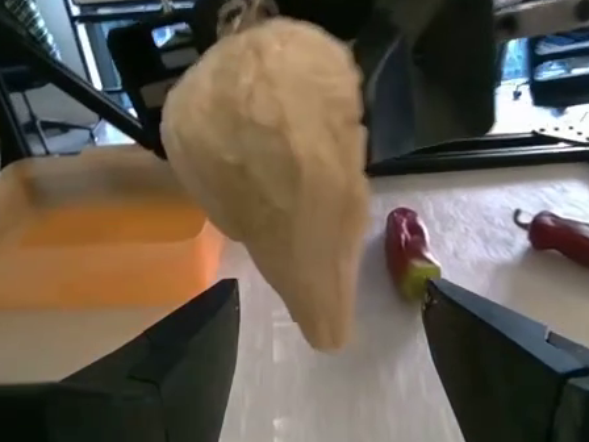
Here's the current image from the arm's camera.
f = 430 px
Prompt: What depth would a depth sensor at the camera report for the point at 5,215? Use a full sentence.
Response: The photo places the point at 5,215 at a depth of 45.1 centimeters.

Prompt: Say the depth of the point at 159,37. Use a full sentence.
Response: The distance between the lens and the point at 159,37 is 16.7 centimeters.

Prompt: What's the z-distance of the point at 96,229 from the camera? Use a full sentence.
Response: From the lens, the point at 96,229 is about 47.5 centimeters away.

